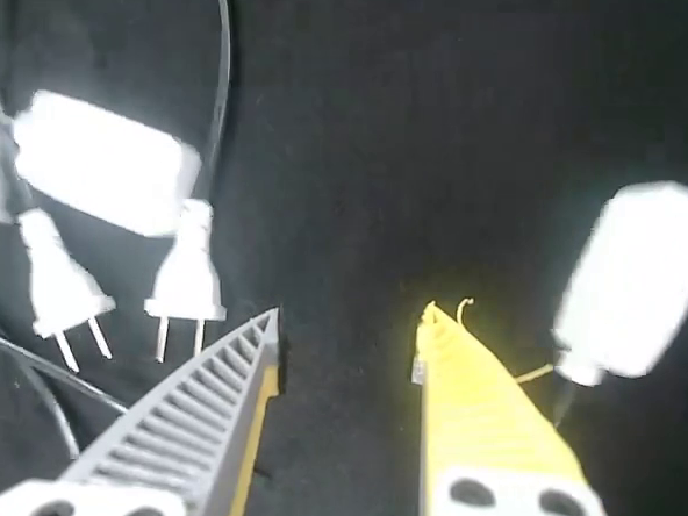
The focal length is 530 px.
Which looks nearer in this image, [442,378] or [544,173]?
[442,378]

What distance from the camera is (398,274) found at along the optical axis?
0.175m

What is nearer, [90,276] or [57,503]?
[57,503]

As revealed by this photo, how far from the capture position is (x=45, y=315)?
0.571ft

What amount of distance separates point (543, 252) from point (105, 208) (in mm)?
138

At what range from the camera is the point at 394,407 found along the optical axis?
0.177m

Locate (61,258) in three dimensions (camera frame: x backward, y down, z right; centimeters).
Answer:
(-17.7, 0.0, -9.5)

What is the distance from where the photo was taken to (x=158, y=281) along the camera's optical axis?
0.570ft

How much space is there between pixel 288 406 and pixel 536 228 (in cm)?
10.1

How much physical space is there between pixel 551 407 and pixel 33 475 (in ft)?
0.599

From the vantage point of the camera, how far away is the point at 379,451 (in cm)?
17.9

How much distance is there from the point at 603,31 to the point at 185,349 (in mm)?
171

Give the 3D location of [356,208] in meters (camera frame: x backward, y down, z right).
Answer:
(-0.175, -0.016, 0.004)

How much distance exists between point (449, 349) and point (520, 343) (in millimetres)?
72

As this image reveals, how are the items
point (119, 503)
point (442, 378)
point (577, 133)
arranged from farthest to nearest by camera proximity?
point (577, 133), point (442, 378), point (119, 503)

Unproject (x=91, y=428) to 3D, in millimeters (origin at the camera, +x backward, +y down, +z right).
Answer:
(-188, 60, -90)

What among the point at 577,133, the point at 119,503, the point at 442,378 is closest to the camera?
the point at 119,503

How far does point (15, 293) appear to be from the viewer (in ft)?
0.617

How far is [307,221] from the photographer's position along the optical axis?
0.177 meters

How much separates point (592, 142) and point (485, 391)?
0.346 ft

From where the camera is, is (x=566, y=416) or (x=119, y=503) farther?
(x=566, y=416)

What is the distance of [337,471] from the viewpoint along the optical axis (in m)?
0.180

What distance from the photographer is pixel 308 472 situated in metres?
0.182
